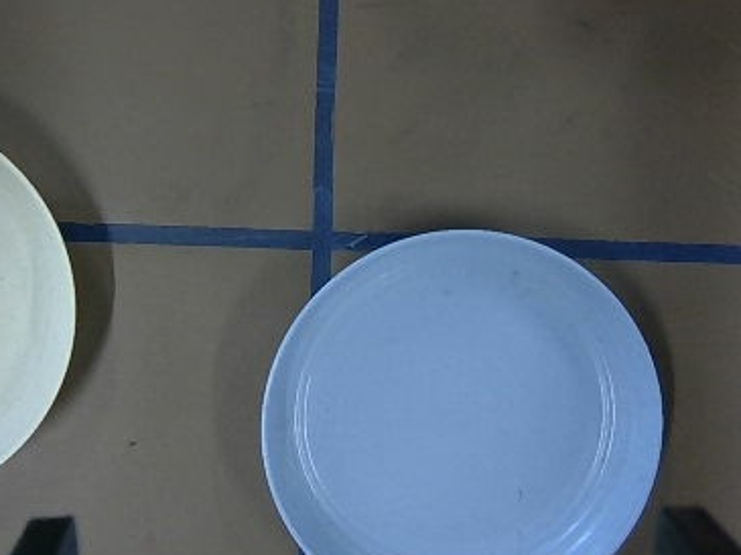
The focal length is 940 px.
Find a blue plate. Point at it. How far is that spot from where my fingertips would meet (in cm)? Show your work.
Where the fingertips would meet: pixel (362, 540), depth ≈ 16.0 cm
Blue plate: pixel (463, 395), depth ≈ 49.2 cm
Ahead = object depth - fingertip depth = 49.2 - 16.0 = 33.2 cm
Right of the fingertips ≈ 7.6 cm
Down from the fingertips ≈ 4.9 cm
Distance = sqrt(ahead^2 + right^2 + down^2) = sqrt(33.2^2 + 7.6^2 + 4.9^2) = 34.4 cm
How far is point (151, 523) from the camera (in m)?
0.50
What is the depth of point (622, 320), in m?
0.47
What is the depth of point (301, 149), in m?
0.49
